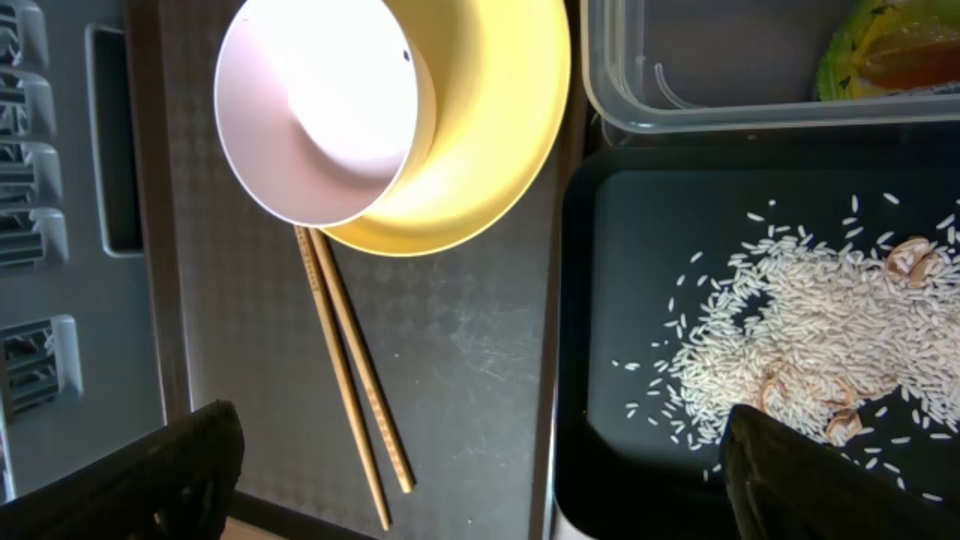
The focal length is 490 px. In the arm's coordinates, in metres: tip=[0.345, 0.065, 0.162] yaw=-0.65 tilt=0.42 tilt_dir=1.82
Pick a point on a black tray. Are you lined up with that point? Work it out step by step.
Black tray: pixel (657, 203)
Spot straight below the gripper: (584, 285)
Offset right in the image ≈ 0.033 m
Offset up in the image ≈ 0.043 m
Image right, in the arm's axes = (cos(yaw), sin(yaw)) = (cos(-0.65), sin(-0.65)) = (0.796, -0.605)
Image up, in the arm's axes = (-sin(yaw), cos(yaw)) = (0.605, 0.796)
Move = offset right × image right + offset up × image up = 0.033 × (0.796, -0.605) + 0.043 × (0.605, 0.796) = (0.052, 0.014) m
New position = tip + move = (0.345, 0.065) + (0.052, 0.014) = (0.397, 0.079) m
Distance to move = √(0.052² + 0.014²) = 0.054 m
Lined up (within 0.02 m)? 0.054 ≥ 0.02, so no
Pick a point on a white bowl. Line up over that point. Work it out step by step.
White bowl: pixel (324, 99)
Spot straight below the gripper: (584, 285)
Offset right in the image ≈ -0.153 m
Offset up in the image ≈ 0.099 m
Image right, in the arm's axes = (cos(yaw), sin(yaw)) = (cos(-0.65), sin(-0.65)) = (0.796, -0.605)
Image up, in the arm's axes = (-sin(yaw), cos(yaw)) = (0.605, 0.796)
Move = offset right × image right + offset up × image up = -0.153 × (0.796, -0.605) + 0.099 × (0.605, 0.796) = (-0.062, 0.171) m
New position = tip + move = (0.345, 0.065) + (-0.062, 0.171) = (0.283, 0.236) m
Distance to move = √((-0.062)² + 0.171²) = 0.182 m
Lined up to begin with (within 0.02 m)? 0.182 ≥ 0.02, so no
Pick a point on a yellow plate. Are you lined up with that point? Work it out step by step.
Yellow plate: pixel (491, 42)
Spot straight below the gripper: (584, 285)
Offset right in the image ≈ -0.051 m
Offset up in the image ≈ 0.121 m
Image right, in the arm's axes = (cos(yaw), sin(yaw)) = (cos(-0.65), sin(-0.65)) = (0.796, -0.605)
Image up, in the arm's axes = (-sin(yaw), cos(yaw)) = (0.605, 0.796)
Move = offset right × image right + offset up × image up = -0.051 × (0.796, -0.605) + 0.121 × (0.605, 0.796) = (0.033, 0.127) m
New position = tip + move = (0.345, 0.065) + (0.033, 0.127) = (0.378, 0.192) m
Distance to move = √(0.033² + 0.127²) = 0.131 m
Lined up (within 0.02 m)? 0.131 ≥ 0.02, so no
